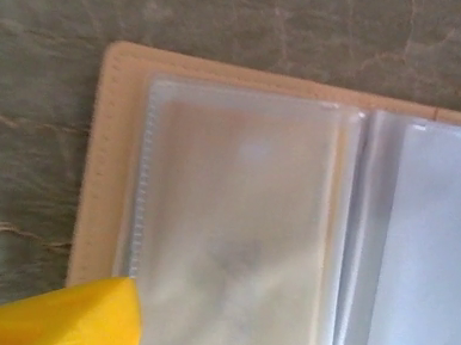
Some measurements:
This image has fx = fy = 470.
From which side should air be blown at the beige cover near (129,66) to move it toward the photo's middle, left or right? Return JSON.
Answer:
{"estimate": "left"}
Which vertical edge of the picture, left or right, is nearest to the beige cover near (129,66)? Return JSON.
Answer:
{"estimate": "left"}
